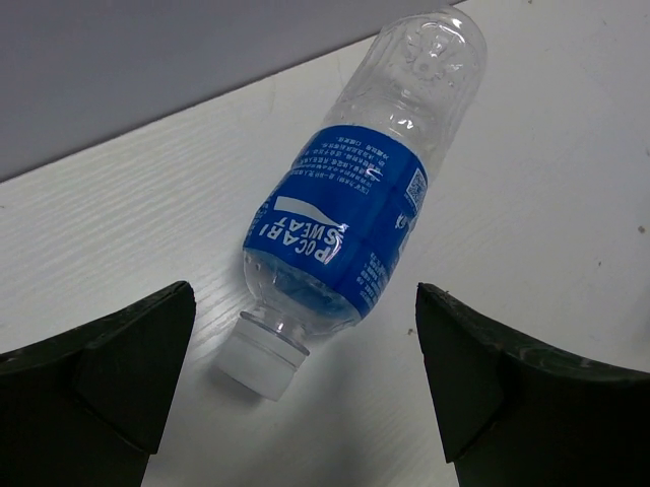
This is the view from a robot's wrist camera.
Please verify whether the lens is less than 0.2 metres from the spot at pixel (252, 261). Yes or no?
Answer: Yes.
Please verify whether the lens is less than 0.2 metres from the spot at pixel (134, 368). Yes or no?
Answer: Yes.
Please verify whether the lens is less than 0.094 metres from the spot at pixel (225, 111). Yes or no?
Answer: No.
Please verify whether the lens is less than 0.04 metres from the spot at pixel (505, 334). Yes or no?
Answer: No.
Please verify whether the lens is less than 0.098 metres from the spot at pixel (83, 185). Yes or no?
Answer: No.
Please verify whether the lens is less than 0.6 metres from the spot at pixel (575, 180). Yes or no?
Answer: Yes.
